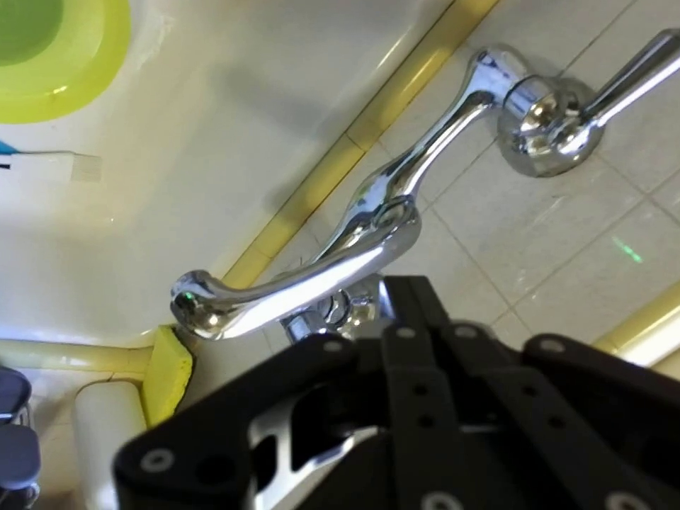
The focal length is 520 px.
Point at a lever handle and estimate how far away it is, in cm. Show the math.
Pixel: (669, 50)
Opposite edges: (633, 57), (654, 85)
Apparent span = sqrt((654 - 633)^2 + (85 - 57)^2) = 35 px
Actual span: about 1.8 cm
Distance = focal length * actual span / apparent span = 520 * 1.8 / 35 = 26.7 cm
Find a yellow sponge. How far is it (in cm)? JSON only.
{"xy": [168, 372], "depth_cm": 57.5}
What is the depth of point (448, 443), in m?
0.082
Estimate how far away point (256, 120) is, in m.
0.523
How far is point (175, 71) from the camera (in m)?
0.535
